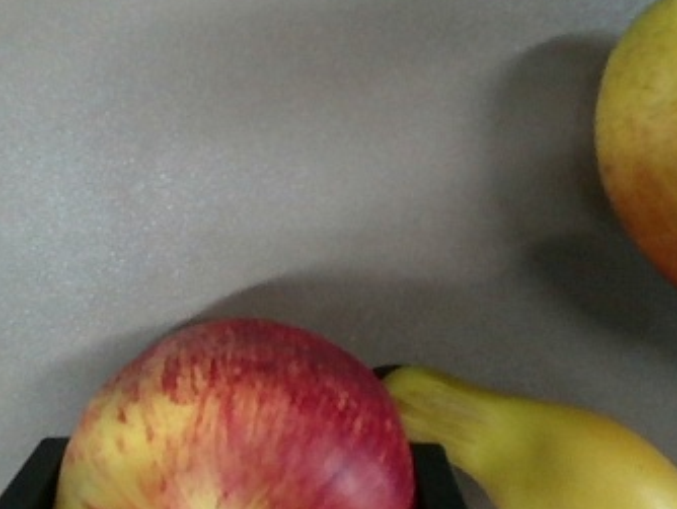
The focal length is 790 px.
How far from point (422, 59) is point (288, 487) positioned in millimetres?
98

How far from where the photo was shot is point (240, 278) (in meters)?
0.18

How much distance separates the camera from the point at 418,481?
145mm

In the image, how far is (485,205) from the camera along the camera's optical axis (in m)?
0.18

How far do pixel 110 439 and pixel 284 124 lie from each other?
0.08 metres

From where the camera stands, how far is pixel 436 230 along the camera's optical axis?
0.601ft

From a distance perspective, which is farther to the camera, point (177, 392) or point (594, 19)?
point (594, 19)

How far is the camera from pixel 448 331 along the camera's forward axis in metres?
0.19

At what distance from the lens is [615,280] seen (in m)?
0.19

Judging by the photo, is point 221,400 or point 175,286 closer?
point 221,400

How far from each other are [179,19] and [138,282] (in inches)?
2.43

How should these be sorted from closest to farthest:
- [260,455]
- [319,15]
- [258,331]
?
1. [260,455]
2. [258,331]
3. [319,15]

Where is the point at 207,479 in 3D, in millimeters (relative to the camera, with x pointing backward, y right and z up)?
(-127, -21, -36)

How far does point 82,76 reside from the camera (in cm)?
17.5

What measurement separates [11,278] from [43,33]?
0.190 feet

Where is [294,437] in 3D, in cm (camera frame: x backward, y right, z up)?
(-13.1, -0.7, -3.0)

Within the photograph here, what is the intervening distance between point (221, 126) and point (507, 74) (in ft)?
0.22

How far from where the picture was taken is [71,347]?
185 millimetres

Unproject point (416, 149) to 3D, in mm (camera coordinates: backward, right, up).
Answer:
(-180, 18, 24)

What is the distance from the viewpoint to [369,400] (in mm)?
146

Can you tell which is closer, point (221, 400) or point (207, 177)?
point (221, 400)

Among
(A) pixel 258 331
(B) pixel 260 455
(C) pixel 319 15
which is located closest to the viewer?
(B) pixel 260 455

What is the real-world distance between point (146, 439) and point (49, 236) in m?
0.07
